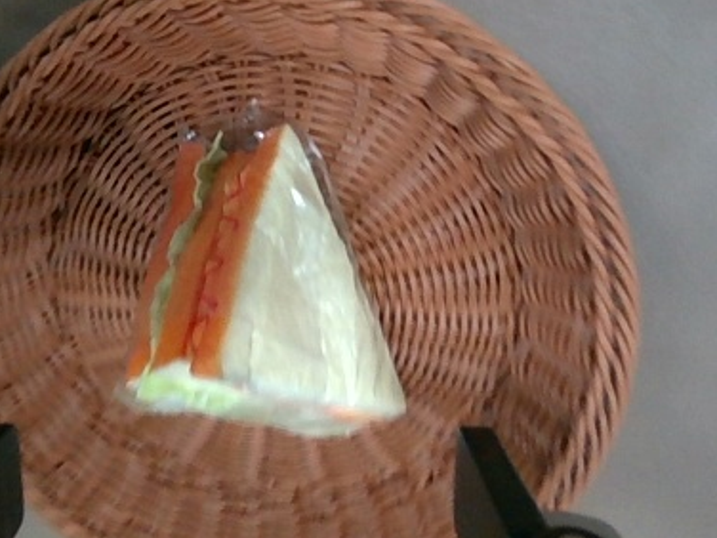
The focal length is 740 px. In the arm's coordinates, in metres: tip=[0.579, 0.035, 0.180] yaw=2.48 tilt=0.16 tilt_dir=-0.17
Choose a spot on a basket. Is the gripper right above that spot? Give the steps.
Basket: pixel (473, 189)
Where the gripper would land: (304, 276)
Gap right in the picture ≈ 0.064 m
Gap up in the picture ≈ 0.017 m
Picture right, in the arm's axes = (cos(yaw), sin(yaw)) = (cos(2.48), sin(2.48)) = (-0.789, 0.614)
Picture up, in the arm's axes = (-sin(yaw), cos(yaw)) = (-0.614, -0.789)
Move = gap right × picture right + gap up × picture up = 0.064 × (-0.789, 0.614) + 0.017 × (-0.614, -0.789) = (-0.061, 0.026) m
New position = tip + move = (0.579, 0.035) + (-0.061, 0.026) = (0.518, 0.061) m
Distance to move = √((-0.061)² + 0.026²) = 0.066 m
Lined up (within 0.02 m)? 0.066 ≥ 0.02, so no
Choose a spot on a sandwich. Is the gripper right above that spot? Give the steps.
Sandwich: pixel (258, 325)
Where the gripper would land: (304, 276)
Gap right in the picture ≈ -0.011 m
Gap up in the picture ≈ -0.004 m
Picture right, in the arm's axes = (cos(yaw), sin(yaw)) = (cos(2.48), sin(2.48)) = (-0.789, 0.614)
Picture up, in the arm's axes = (-sin(yaw), cos(yaw)) = (-0.614, -0.789)
Move = gap right × picture right + gap up × picture up = -0.011 × (-0.789, 0.614) + (-0.004) × (-0.614, -0.789) = (0.011, -0.004) m
New position = tip + move = (0.579, 0.035) + (0.011, -0.004) = (0.590, 0.031) m
Distance to move = √(0.011² + (-0.004)²) = 0.012 m
Lined up (within 0.02 m)? 0.012 < 0.02, so yes
